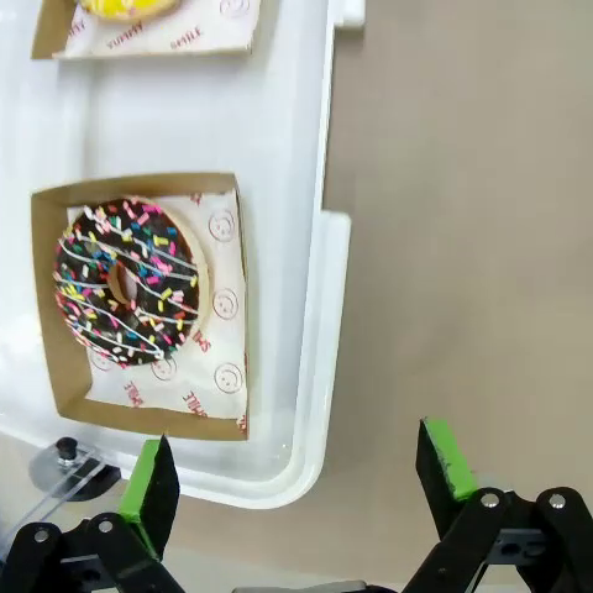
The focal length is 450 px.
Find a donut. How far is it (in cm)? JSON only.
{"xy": [126, 237], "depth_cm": 21.4}
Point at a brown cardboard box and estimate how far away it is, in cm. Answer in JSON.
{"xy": [66, 355], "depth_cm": 26.2}
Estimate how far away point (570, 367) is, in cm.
23.0
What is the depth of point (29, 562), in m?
0.075
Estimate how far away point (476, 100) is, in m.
0.210
